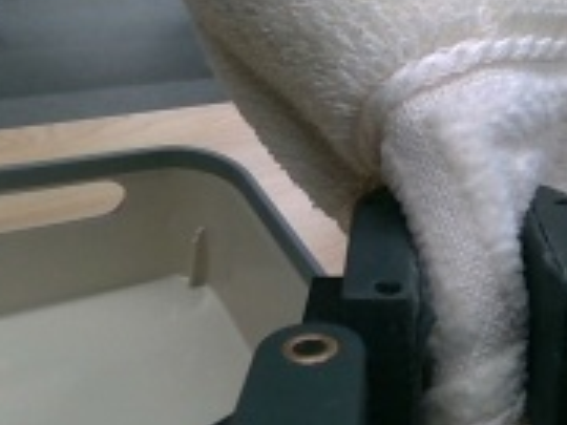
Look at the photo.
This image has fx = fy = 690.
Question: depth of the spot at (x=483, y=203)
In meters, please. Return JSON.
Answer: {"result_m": 0.088}

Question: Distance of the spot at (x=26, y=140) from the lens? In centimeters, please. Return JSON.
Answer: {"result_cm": 51.6}

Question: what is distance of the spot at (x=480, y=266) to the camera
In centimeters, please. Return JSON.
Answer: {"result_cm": 8.6}

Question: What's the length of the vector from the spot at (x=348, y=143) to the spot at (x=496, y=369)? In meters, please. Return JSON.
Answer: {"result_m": 0.038}

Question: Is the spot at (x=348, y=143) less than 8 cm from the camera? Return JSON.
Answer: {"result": false}

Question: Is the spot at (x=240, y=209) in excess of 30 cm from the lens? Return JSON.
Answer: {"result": true}

